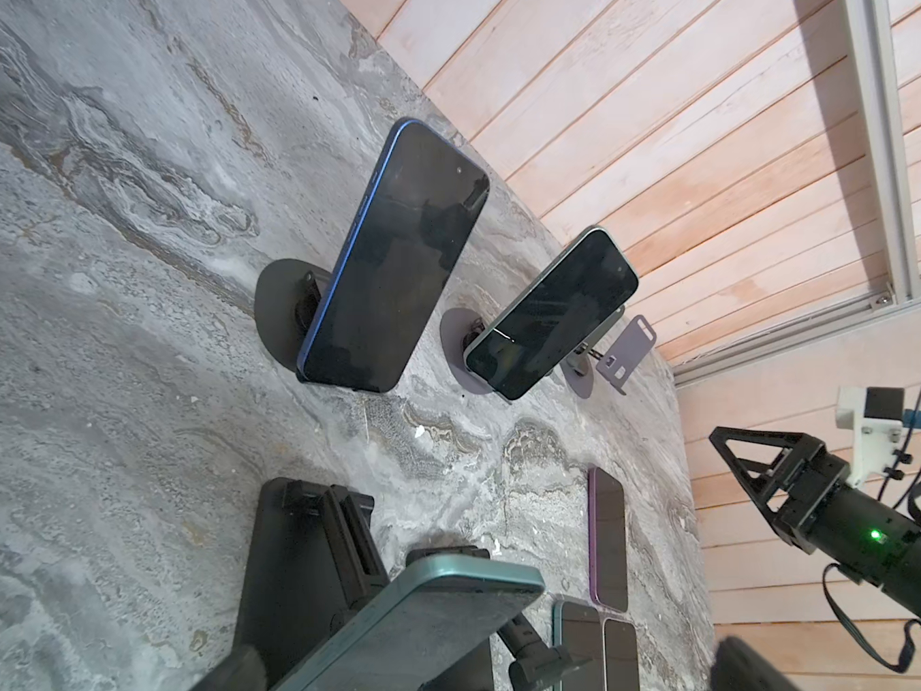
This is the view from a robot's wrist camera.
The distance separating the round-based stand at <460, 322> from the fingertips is thirty-six centimetres.
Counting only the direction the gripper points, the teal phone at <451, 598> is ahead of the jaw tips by six centimetres.
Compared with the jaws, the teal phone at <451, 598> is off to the left.
